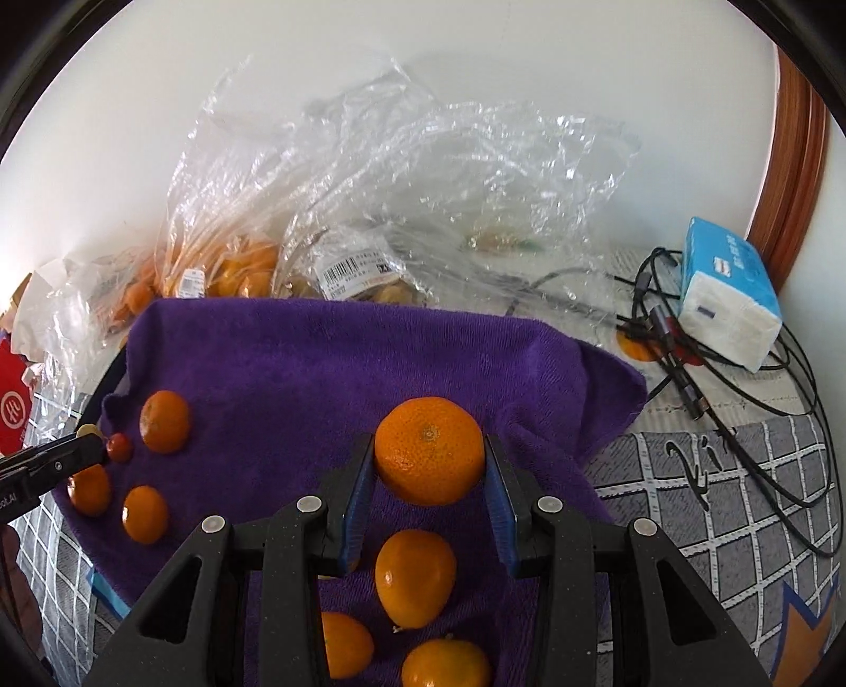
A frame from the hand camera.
Q1. Fingers open to 0.02 meters. Is the orange located at (430, 447) too wide for them? True or false?
A1. True.

Q2. So to get the orange located at (430, 447) to the purple towel located at (280, 382), are we moving it closer to the camera or farther from the camera?
A2. Farther.

Q3. For a robot that picked up the orange located at (430, 447), which way would it carry it to reach the purple towel located at (280, 382), left or right in the frame?
A3. Left.

